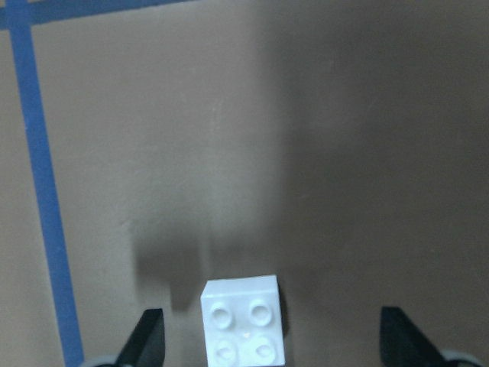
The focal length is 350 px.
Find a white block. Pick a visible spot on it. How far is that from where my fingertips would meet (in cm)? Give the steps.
Where the fingertips would meet: pixel (273, 311), depth ≈ 16.0 cm
White block: pixel (241, 316), depth ≈ 14.7 cm
Forward = object depth - fingertip depth = 14.7 - 16.0 = -1.3 cm
Right of the fingertips ≈ -1.4 cm
Down from the fingertips ≈ -0.3 cm
Distance = √(forward² + right² + down²) = √((-1.3)² + (-1.4)² + (-0.3)²) = 1.9 cm
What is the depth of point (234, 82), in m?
0.160
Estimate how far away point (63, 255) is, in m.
0.168
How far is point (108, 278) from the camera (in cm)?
16.9
